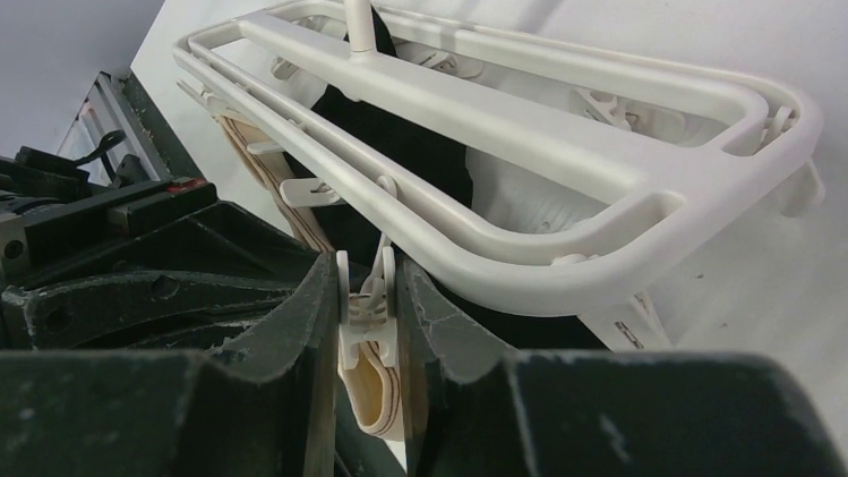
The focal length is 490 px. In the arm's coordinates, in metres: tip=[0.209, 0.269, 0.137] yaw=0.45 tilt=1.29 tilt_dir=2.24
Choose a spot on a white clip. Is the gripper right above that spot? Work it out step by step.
White clip: at (367, 317)
Going straight down, the gripper lands at: (522, 306)
Gap right in the image ≈ -0.001 m
Gap up in the image ≈ -0.017 m
Image right, in the arm's axes = (cos(yaw), sin(yaw)) = (cos(0.45), sin(0.45)) = (0.900, 0.435)
Image up, in the arm's axes = (-sin(yaw), cos(yaw)) = (-0.435, 0.900)
Move = gap right × image right + gap up × image up = -0.001 × (0.900, 0.435) + (-0.017) × (-0.435, 0.900) = (0.006, -0.016) m
Target = tip + move = (0.209, 0.269) + (0.006, -0.016) = (0.215, 0.253) m
Length of the move = √(0.006² + (-0.016)²) = 0.017 m
Lined up (within 0.02 m)? 0.017 < 0.02, so yes
